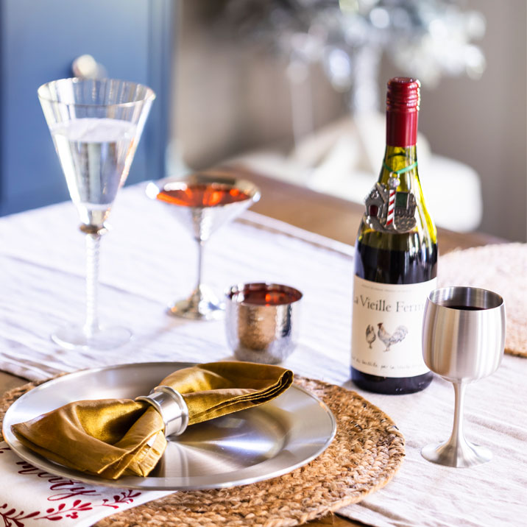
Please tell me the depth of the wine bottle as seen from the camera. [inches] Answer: 45.8
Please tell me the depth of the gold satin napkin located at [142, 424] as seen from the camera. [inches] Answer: 39.5
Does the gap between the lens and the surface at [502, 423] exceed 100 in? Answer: no
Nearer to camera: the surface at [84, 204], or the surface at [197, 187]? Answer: surface at [84, 204]
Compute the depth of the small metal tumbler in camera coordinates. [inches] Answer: 47.6
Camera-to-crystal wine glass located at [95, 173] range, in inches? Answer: 48.7
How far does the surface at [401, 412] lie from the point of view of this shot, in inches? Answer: 44.4
